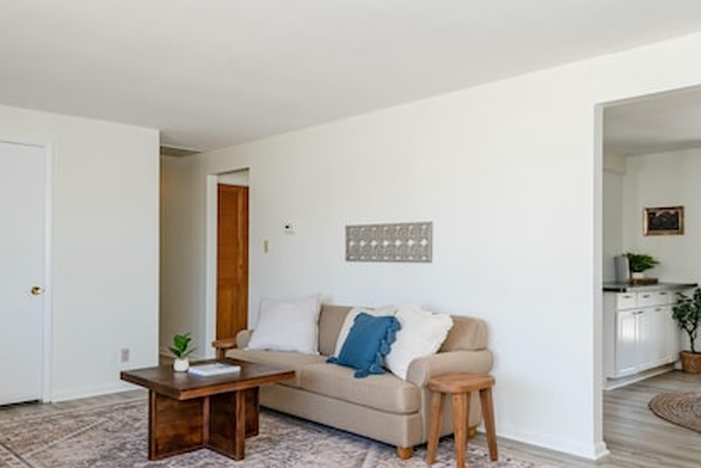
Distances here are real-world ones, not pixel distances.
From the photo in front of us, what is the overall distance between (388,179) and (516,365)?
171cm

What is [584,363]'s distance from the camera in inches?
145

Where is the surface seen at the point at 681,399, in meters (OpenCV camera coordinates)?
(2.72, 1.36, 5.19)

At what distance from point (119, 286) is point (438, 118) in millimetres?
3064

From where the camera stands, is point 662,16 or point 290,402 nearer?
point 662,16

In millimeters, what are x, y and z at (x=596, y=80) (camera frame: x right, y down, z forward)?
(1403, -871, 3690)

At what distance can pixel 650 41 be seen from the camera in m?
3.43

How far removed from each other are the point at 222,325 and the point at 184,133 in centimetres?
218

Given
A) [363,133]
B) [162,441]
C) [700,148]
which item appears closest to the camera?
[162,441]

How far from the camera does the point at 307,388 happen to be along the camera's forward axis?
412 cm

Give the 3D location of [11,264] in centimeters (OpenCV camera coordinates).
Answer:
(-263, 24, 482)

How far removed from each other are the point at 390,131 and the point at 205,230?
9.09 feet

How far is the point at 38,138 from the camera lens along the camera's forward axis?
4996 mm

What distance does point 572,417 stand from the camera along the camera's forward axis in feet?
12.3

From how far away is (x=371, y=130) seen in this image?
506 centimetres

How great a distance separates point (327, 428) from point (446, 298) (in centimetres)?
122

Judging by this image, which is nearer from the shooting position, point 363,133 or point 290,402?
point 290,402

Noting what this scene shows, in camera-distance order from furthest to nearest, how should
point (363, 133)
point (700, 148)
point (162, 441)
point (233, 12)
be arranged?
point (700, 148)
point (363, 133)
point (162, 441)
point (233, 12)

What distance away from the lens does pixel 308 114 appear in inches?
202

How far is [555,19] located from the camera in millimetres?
3109

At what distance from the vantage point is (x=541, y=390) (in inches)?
154

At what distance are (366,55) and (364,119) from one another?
57.6 inches

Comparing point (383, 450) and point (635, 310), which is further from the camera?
point (635, 310)
